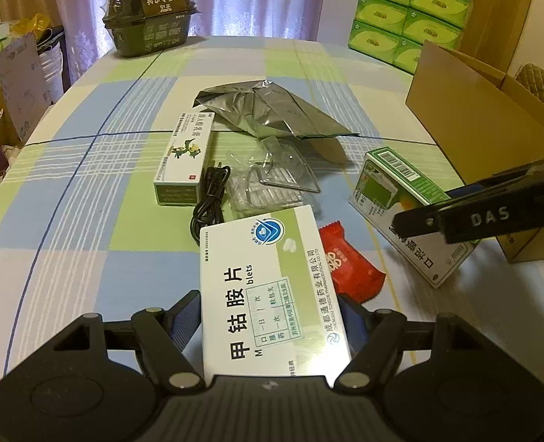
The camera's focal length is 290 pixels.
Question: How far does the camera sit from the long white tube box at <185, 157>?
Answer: About 9.6 inches.

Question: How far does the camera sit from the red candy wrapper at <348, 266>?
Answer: About 7.5 inches.

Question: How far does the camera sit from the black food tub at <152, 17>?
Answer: About 16.8 inches.

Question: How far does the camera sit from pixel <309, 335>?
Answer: About 5.0 inches.

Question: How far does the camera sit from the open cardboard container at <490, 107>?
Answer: About 9.6 inches.

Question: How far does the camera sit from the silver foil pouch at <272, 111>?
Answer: About 9.9 inches.

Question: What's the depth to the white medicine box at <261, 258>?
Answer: About 6.1 inches.

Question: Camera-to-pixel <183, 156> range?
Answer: About 9.6 inches.

